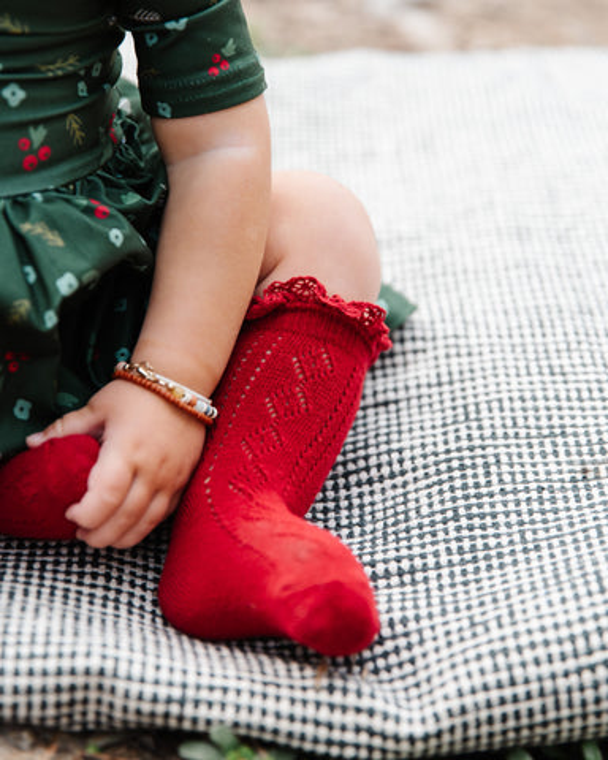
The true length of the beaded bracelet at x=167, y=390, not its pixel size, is 5.0 centimetres.
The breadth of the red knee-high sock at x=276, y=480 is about 5.7 centimetres.
